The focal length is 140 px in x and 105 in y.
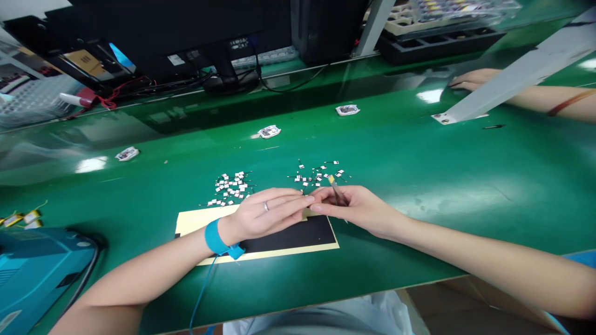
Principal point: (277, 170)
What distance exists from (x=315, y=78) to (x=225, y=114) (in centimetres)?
39.4

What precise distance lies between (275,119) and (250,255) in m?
0.389

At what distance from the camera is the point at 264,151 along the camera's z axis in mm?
329

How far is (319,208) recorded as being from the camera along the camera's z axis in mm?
174

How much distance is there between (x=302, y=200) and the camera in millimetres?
145

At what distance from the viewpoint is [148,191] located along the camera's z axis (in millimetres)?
311

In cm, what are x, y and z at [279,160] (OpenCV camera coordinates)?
(0.5, -2.9, 31.0)

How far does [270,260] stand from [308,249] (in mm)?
60

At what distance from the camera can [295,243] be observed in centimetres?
22.3

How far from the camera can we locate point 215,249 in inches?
7.39

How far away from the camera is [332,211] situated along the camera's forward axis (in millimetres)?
169

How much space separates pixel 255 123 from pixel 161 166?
271 millimetres

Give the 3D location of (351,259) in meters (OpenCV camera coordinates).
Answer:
(0.105, 0.167, 0.204)

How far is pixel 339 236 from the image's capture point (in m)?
0.223

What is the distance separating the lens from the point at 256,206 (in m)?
0.160

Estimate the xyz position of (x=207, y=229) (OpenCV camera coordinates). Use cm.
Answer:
(-9.5, 10.7, 19.8)
